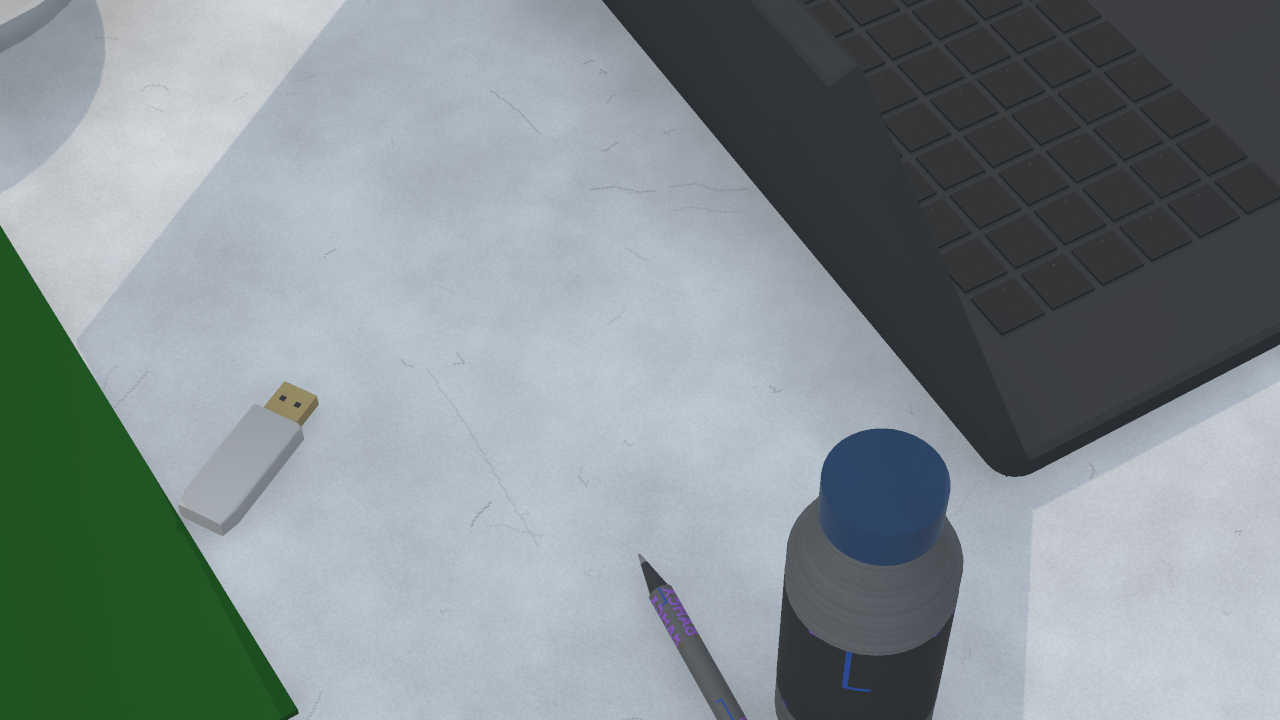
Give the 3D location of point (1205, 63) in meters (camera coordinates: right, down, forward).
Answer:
(0.189, -0.099, 0.698)

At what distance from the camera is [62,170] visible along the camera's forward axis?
2.267ft

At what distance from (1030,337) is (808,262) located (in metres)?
0.077

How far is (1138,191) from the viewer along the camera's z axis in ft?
2.172

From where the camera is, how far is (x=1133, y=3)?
716mm

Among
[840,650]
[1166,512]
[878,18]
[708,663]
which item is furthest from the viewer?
[878,18]

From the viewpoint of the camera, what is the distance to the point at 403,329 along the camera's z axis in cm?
64.8

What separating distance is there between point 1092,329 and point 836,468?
17.4cm

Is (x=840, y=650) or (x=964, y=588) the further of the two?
(x=964, y=588)

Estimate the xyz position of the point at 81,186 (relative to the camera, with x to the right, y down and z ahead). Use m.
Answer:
(-0.184, -0.057, 0.687)

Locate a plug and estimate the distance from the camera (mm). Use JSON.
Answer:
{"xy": [247, 460], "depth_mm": 609}

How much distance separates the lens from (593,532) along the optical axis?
1.975 feet

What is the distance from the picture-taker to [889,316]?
598 mm

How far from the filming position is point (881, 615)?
493 mm

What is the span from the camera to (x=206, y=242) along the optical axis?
2.202 ft

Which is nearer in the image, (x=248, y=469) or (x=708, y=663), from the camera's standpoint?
(x=708, y=663)

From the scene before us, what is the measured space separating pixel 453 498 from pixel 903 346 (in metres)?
0.140

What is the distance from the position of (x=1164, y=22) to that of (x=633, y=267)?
8.09 inches
